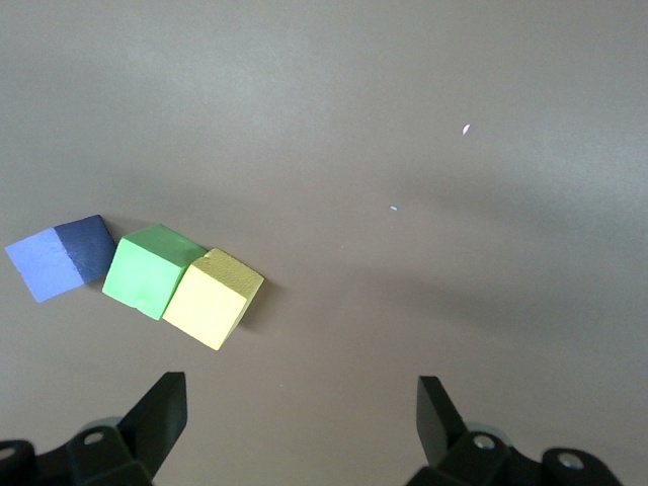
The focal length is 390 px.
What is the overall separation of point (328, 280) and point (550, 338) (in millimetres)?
222

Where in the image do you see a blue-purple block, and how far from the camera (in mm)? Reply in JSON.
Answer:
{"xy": [62, 256], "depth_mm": 357}

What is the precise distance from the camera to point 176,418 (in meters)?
0.14

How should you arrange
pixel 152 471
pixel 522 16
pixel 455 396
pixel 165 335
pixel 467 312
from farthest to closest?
pixel 165 335 > pixel 455 396 > pixel 467 312 > pixel 522 16 > pixel 152 471

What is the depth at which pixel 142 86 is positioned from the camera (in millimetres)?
363

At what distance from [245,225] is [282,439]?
0.26m

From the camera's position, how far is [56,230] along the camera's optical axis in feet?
1.15

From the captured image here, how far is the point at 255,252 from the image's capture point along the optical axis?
1.293ft

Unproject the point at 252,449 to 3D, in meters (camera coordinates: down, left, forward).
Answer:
(0.239, 0.088, 0.462)

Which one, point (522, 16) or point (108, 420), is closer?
point (522, 16)

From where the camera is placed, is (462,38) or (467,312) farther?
(467,312)

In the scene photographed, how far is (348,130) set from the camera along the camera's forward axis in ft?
1.15

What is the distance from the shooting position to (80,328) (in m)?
0.45

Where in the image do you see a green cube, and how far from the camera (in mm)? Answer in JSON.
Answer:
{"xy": [150, 269], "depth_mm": 348}

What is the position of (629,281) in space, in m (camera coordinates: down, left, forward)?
(0.032, -0.275, 0.354)

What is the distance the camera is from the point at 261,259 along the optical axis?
39.5 cm

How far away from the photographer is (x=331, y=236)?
379mm

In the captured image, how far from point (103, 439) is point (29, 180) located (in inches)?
16.14

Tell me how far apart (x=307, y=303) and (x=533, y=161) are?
9.70 inches

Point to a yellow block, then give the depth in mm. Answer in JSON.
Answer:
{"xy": [214, 299], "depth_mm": 348}
